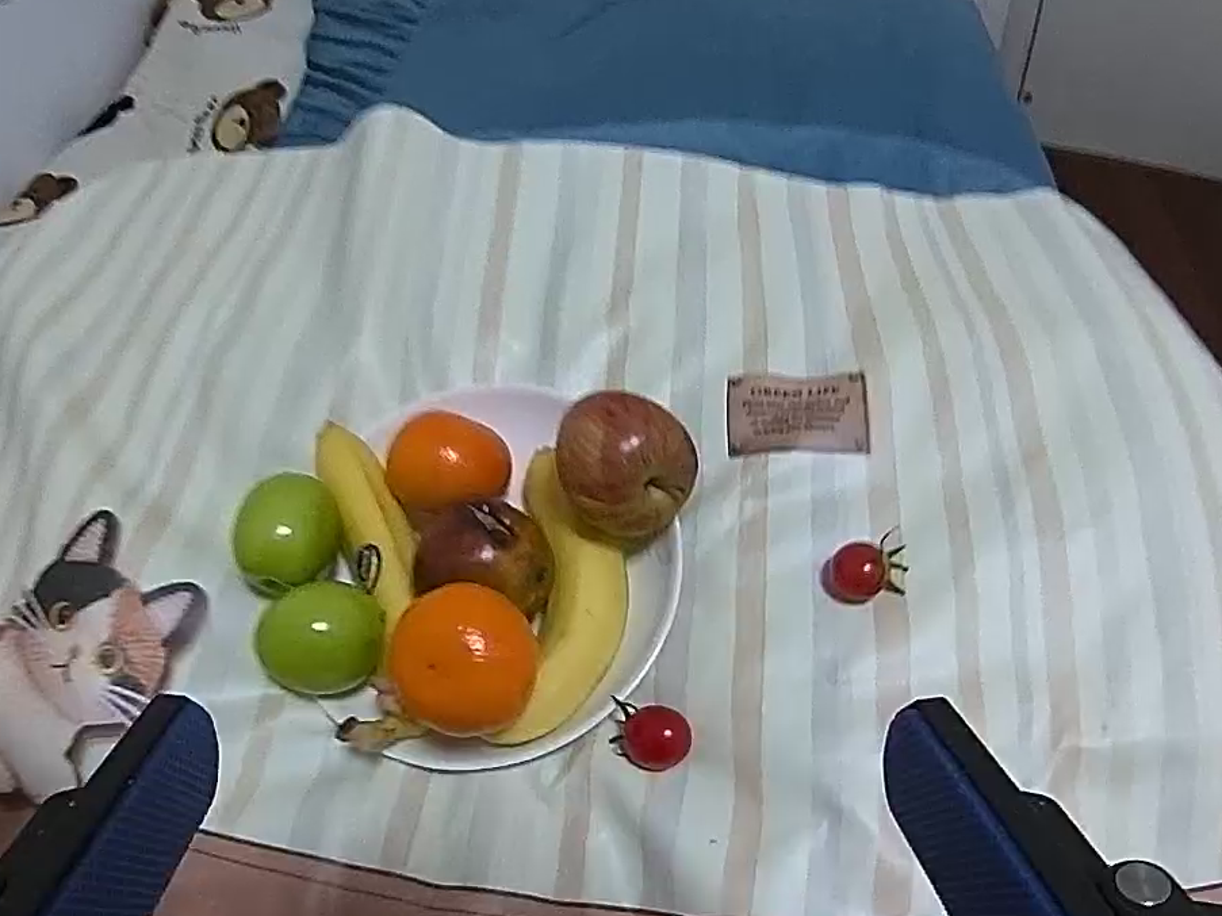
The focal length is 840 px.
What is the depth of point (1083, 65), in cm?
141.5
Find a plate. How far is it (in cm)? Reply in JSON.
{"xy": [520, 411], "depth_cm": 44.4}
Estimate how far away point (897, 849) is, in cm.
29.2
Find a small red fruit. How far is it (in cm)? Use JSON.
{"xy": [858, 571], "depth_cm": 35.6}
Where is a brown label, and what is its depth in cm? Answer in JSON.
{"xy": [774, 411], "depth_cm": 41.2}
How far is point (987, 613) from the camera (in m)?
0.334
